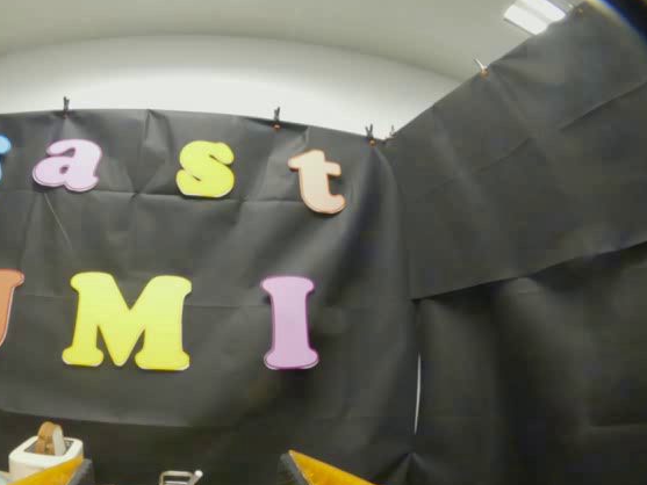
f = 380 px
please estimate depth for the spot at (26, 349)
In m, please.

0.749 m.

how far away is the spot at (30, 152) from the camera in this shot
In m, please.

1.046 m.

Determine the distance from the spot at (232, 187) to the spot at (30, 152). In m, please.

0.759 m.

how far away is the spot at (232, 187) from the camera in this shot
In m, please.

1.221 m.

How far is the spot at (435, 298) from me, looking through this camera (m)?

1.178 m.

Let me check the distance from the spot at (26, 160) to the spot at (26, 349). In m, please.

0.791 m.

Which lies at the greater depth: the spot at (139, 74) or the spot at (26, 160)?

The spot at (139, 74).

